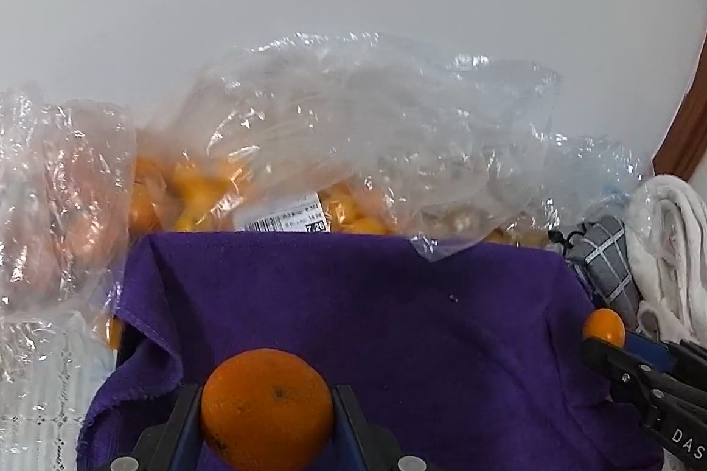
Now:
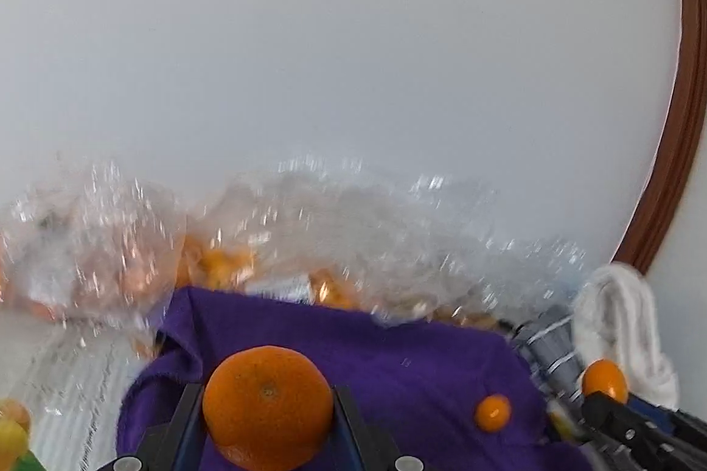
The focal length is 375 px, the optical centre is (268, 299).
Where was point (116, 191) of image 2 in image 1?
[31, 127]
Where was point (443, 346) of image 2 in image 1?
[497, 275]
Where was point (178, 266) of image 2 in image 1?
[131, 209]
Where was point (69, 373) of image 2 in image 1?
[21, 388]
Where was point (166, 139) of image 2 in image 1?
[98, 40]
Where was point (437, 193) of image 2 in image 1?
[481, 75]
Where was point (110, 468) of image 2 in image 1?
on the gripper
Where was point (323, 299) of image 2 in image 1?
[342, 222]
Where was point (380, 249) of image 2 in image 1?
[410, 148]
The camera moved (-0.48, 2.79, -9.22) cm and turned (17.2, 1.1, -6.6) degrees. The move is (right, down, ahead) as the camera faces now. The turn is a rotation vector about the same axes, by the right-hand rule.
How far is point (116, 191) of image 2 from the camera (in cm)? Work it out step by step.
In image 1: (31, 127)
Lens distortion: too large to triangulate
Depth by eye ≈ 28.4 cm
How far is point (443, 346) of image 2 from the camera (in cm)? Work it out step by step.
In image 1: (497, 275)
Lens distortion: too large to triangulate
Depth by eye ≈ 32.5 cm
